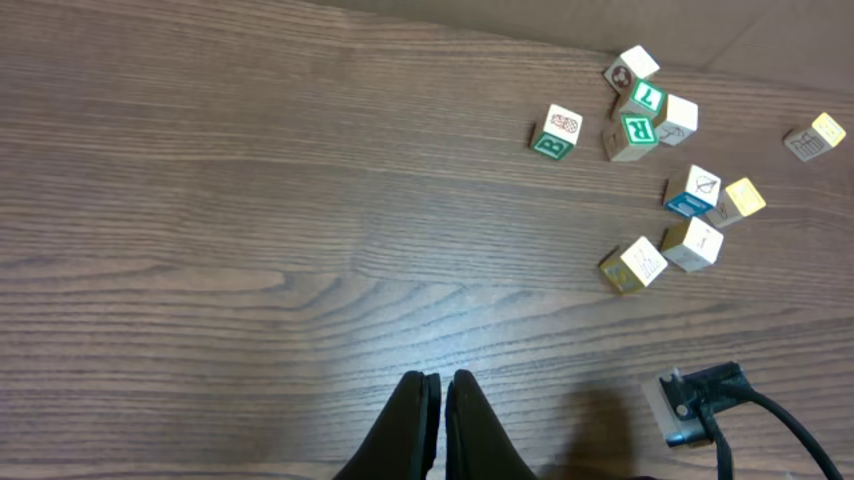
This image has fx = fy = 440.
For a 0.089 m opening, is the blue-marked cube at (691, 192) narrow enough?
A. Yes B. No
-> A.
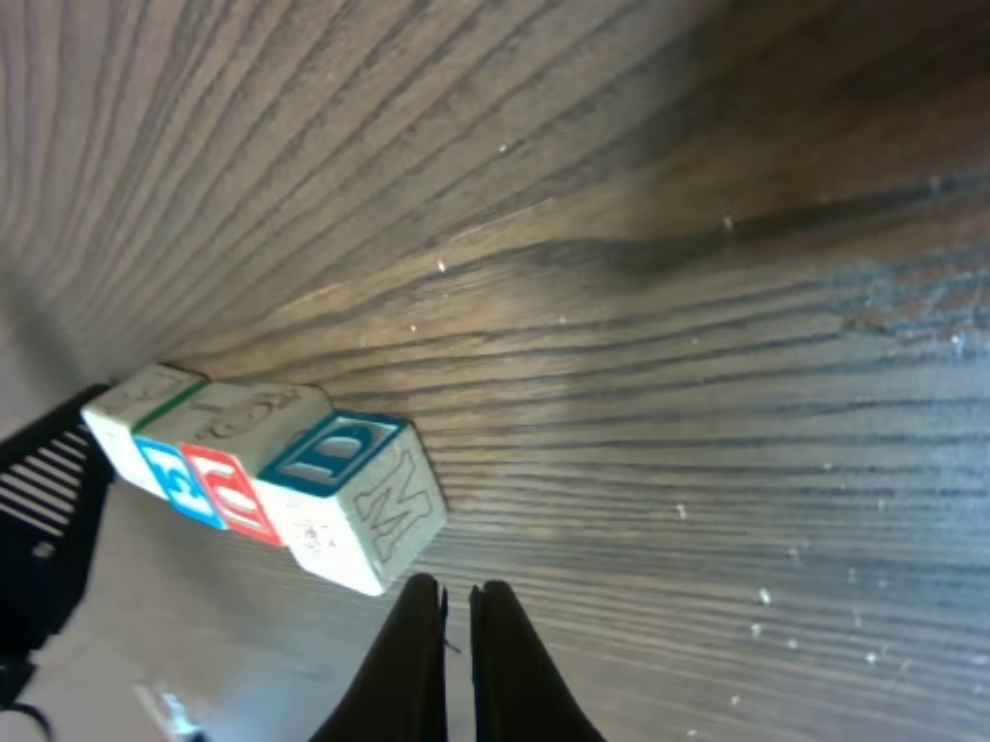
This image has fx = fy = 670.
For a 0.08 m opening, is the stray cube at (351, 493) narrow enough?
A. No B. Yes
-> B.
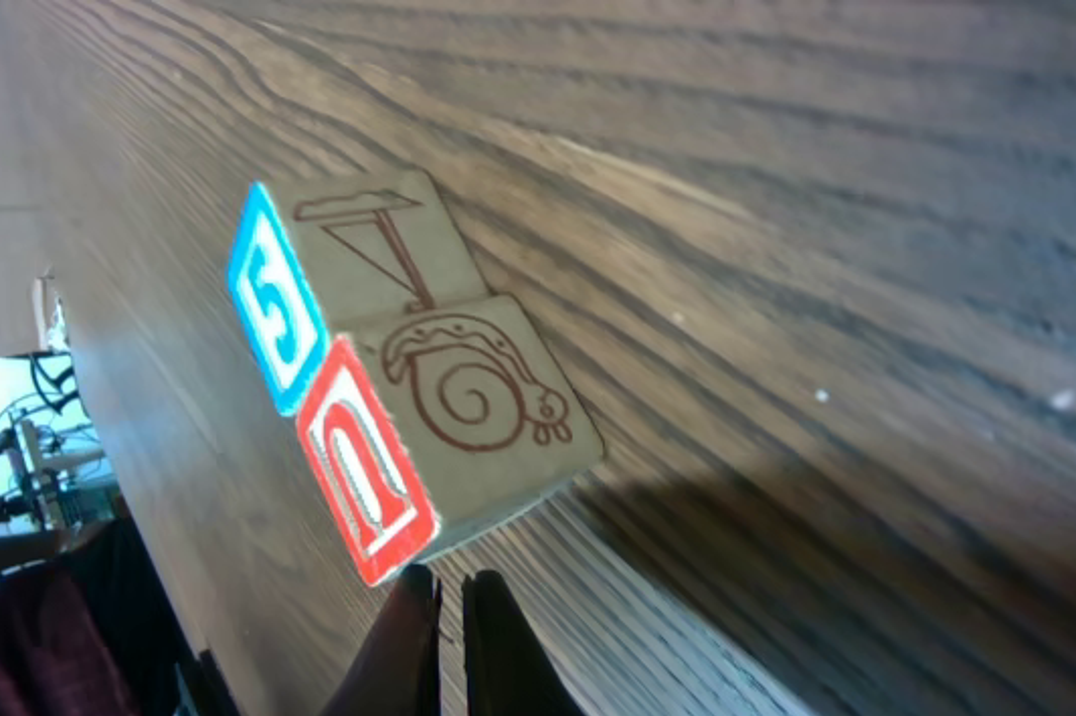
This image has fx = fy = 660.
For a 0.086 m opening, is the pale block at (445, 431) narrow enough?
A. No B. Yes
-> B.
